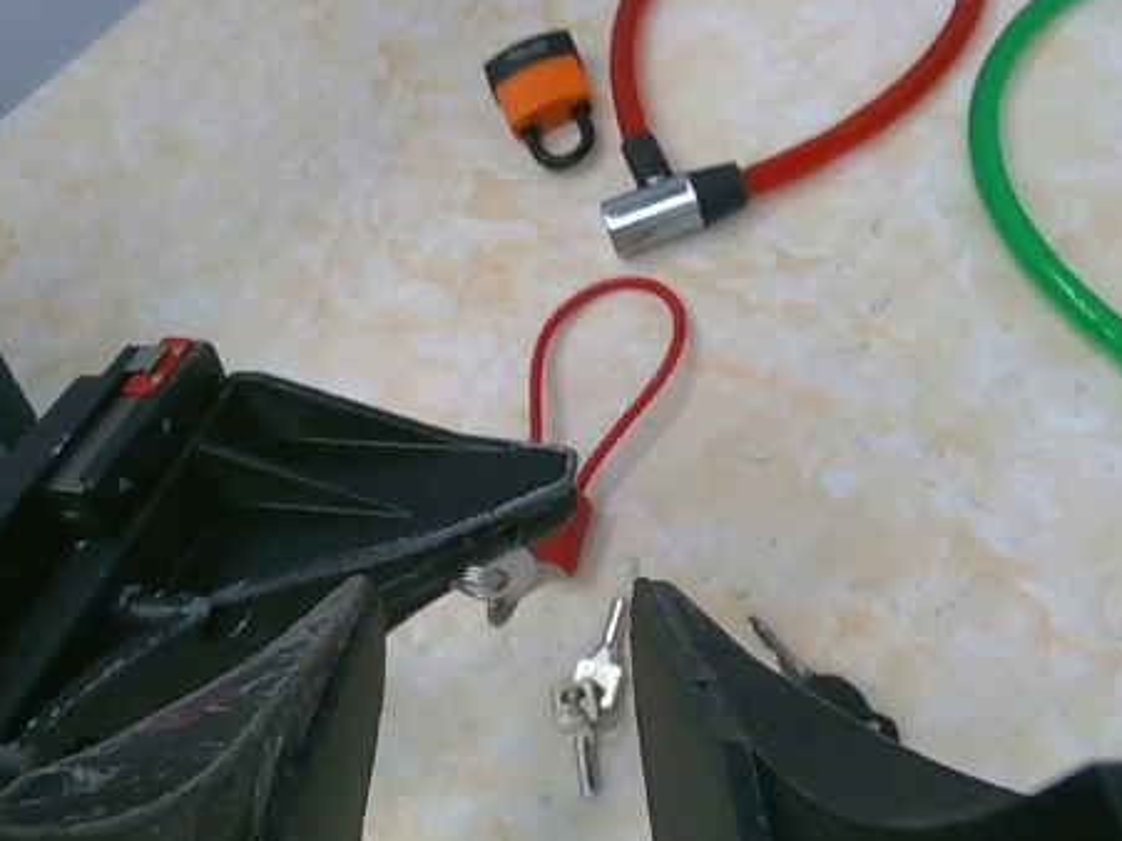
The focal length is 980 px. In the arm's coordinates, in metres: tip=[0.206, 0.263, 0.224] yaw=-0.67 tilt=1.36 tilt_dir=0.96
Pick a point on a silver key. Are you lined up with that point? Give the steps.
Silver key: pixel (578, 695)
Spot straight below the gripper: (691, 802)
Error right in the picture ≈ -0.038 m
Error up in the picture ≈ 0.039 m
Picture right, in the arm's axes = (cos(yaw), sin(yaw)) = (cos(-0.67), sin(-0.67)) = (0.784, -0.621)
Picture up, in the arm's axes = (-sin(yaw), cos(yaw)) = (0.621, 0.784)
Move = error right · picture right + error up · picture up = -0.038 · (0.784, -0.621) + 0.039 · (0.621, 0.784) = (-0.006, 0.054) m
New position = tip + move = (0.206, 0.263) + (-0.006, 0.054) = (0.200, 0.317) m
Distance to move = √((-0.006)² + 0.054²) = 0.054 m
Lined up (within 0.02 m)? 0.054 ≥ 0.02, so no
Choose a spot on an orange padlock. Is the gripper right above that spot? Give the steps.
Orange padlock: pixel (533, 78)
Spot straight below the gripper: (691, 802)
Error right in the picture ≈ -0.047 m
Error up in the picture ≈ 0.325 m
Picture right, in the arm's axes = (cos(yaw), sin(yaw)) = (cos(-0.67), sin(-0.67)) = (0.784, -0.621)
Picture up, in the arm's axes = (-sin(yaw), cos(yaw)) = (0.621, 0.784)
Move = error right · picture right + error up · picture up = -0.047 · (0.784, -0.621) + 0.325 · (0.621, 0.784) = (0.165, 0.284) m
New position = tip + move = (0.206, 0.263) + (0.165, 0.284) = (0.371, 0.547) m
Distance to move = √(0.165² + 0.284²) = 0.328 m
Lined up (within 0.02 m)? 0.328 ≥ 0.02, so no
